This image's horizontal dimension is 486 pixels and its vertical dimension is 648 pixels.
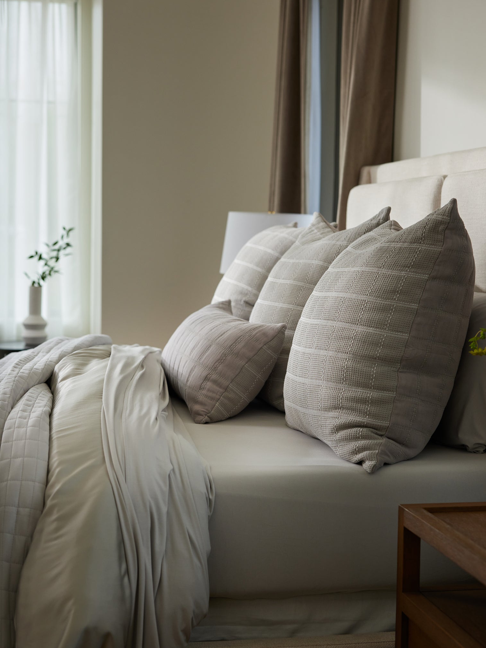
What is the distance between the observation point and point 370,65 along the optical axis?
8.84ft

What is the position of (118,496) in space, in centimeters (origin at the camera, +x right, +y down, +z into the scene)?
(-22, 31, 114)

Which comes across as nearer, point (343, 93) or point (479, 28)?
point (479, 28)

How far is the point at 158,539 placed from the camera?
3.69ft

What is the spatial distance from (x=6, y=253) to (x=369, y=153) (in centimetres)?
266

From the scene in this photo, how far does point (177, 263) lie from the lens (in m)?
4.01

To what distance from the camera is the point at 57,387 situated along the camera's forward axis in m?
1.78

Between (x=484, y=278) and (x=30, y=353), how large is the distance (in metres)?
1.43

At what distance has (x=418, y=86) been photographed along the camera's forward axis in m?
2.52

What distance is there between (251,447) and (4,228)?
11.3 feet

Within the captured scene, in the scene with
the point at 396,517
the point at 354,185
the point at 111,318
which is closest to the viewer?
the point at 396,517

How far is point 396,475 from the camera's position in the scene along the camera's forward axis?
1286 millimetres

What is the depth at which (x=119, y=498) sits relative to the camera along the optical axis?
1137 mm

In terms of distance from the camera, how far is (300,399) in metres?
1.45

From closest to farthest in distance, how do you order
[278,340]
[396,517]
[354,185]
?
[396,517] < [278,340] < [354,185]

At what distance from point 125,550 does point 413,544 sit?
49cm

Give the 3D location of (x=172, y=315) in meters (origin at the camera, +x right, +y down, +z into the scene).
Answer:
(-0.45, -0.05, 4.07)

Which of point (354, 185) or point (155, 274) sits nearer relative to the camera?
point (354, 185)

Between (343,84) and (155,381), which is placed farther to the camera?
(343,84)

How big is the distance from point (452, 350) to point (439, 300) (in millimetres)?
112

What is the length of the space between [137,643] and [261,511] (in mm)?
322

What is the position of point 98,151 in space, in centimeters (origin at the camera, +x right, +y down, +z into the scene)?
(-92, -109, 407)

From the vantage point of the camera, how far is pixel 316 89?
3.36 metres
